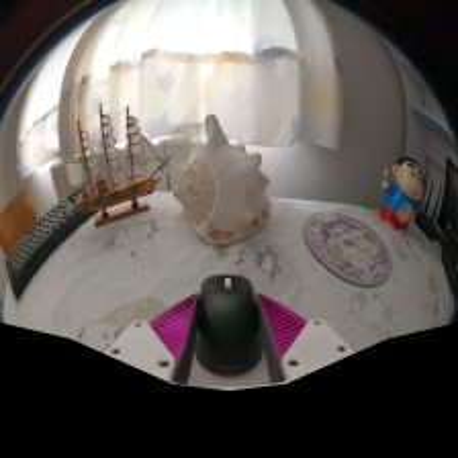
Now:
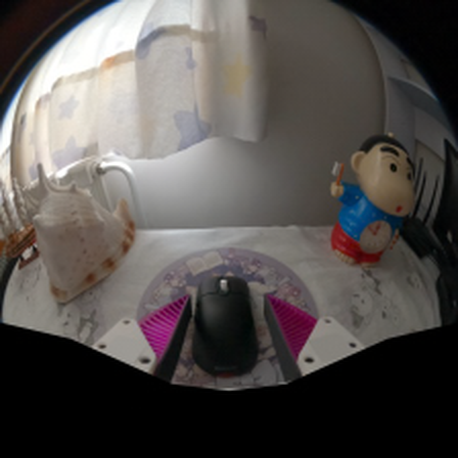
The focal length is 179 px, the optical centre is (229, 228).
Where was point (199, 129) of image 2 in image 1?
[297, 133]
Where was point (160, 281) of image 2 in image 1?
[309, 225]
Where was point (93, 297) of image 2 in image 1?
[261, 236]
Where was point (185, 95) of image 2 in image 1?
[296, 107]
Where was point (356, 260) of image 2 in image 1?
[395, 227]
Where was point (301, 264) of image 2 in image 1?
[371, 224]
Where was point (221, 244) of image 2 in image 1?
[330, 210]
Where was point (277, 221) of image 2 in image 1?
hidden
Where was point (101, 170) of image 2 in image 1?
hidden
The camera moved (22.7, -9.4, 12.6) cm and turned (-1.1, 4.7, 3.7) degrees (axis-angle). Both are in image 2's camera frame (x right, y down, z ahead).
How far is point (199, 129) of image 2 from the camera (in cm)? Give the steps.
Same point in image 1: (297, 133)
Lens distortion: too large to triangulate
Depth by eye ≈ 36.8 cm
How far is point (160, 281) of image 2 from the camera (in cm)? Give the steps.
Same point in image 1: (309, 225)
Lens distortion: too large to triangulate
Depth by eye ≈ 22.4 cm
